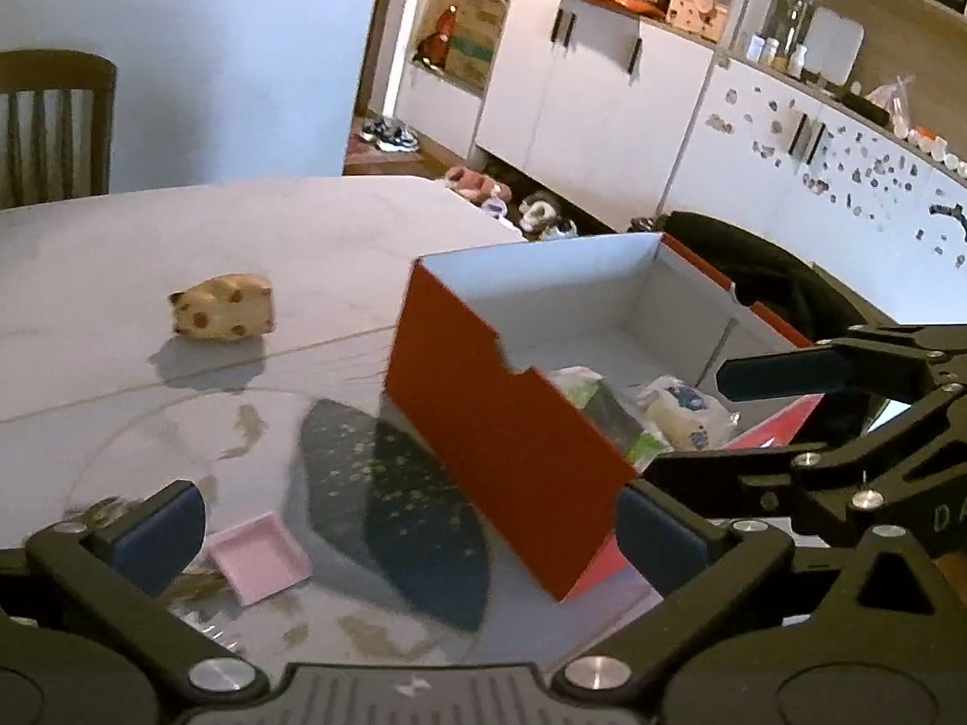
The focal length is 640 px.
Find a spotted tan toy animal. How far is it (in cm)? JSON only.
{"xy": [223, 312], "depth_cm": 43.5}
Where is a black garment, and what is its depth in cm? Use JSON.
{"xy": [759, 266], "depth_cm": 80.8}
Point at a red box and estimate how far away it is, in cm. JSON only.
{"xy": [485, 440], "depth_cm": 37.3}
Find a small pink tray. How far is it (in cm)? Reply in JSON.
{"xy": [260, 558], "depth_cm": 32.1}
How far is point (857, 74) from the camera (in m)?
1.63
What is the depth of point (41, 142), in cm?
101.4
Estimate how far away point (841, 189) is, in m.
1.57
